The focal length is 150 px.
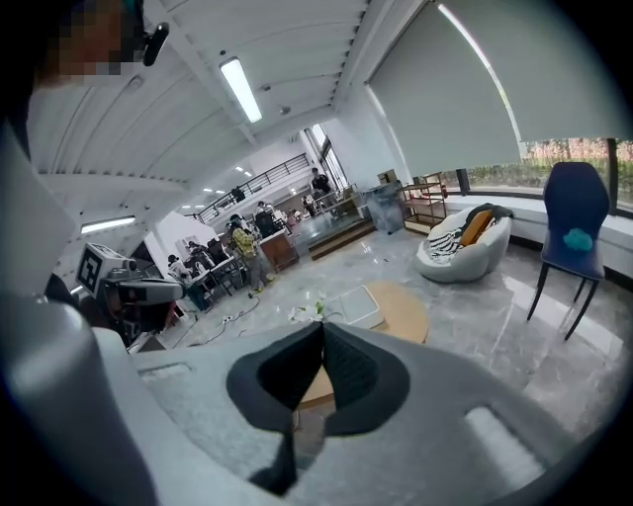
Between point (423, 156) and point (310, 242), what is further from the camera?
point (310, 242)

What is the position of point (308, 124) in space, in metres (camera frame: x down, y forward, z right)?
(-2.718, 2.730, -0.268)

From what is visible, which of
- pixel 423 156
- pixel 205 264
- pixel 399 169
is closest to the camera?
pixel 423 156

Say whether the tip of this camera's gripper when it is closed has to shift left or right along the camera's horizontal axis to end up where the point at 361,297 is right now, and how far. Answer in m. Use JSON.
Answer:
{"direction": "right", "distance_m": 0.202}

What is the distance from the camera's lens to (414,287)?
1210mm

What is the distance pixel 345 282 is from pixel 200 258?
155.87 inches

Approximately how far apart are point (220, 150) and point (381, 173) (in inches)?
128.98

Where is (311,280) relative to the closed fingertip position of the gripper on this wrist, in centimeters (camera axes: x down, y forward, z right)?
(45.2, 216.4, -13.5)

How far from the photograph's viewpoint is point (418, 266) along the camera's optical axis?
4.133ft

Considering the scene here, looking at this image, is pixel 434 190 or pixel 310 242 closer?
pixel 434 190

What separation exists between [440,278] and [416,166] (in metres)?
1.887

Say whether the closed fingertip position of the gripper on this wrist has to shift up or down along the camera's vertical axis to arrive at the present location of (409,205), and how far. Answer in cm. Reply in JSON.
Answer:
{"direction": "up", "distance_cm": 72.1}

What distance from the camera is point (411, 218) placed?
7.256 ft

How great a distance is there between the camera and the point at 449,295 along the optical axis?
937 mm

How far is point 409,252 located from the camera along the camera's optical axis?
5.627 ft

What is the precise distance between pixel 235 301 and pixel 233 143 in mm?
3243

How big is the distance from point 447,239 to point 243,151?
3.803 m

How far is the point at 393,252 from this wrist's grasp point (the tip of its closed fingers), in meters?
2.055

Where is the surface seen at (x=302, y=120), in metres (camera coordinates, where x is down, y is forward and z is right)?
(-2.786, 2.668, -0.396)

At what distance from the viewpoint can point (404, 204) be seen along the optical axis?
7.371ft

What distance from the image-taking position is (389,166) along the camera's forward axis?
2.371m

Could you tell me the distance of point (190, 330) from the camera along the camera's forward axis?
2.298m

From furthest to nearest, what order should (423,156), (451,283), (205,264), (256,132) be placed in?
(205,264), (256,132), (423,156), (451,283)

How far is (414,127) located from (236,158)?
3341 millimetres

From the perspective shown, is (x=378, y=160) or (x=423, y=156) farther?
(x=378, y=160)

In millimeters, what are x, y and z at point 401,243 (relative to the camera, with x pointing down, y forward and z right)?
(-57, 2009, 1168)

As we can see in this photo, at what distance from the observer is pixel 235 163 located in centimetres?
273.2
